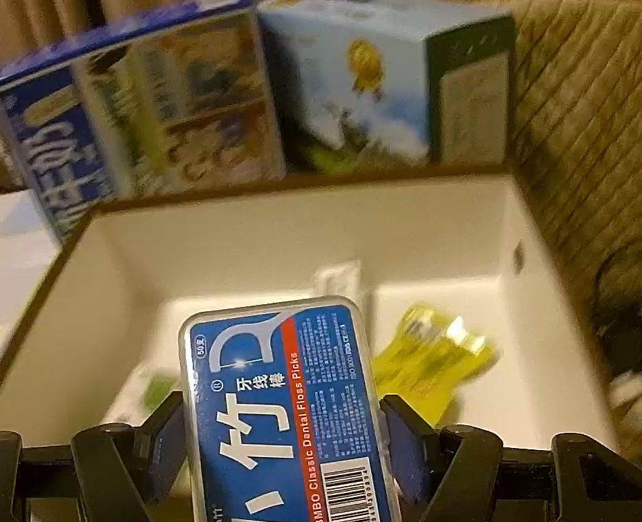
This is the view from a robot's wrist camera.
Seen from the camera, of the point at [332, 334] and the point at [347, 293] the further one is the point at [347, 293].
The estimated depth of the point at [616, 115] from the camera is 54 cm.
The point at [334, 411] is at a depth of 12 cm.
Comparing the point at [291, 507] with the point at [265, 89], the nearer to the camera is the point at [291, 507].
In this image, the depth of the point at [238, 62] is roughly 49 cm.
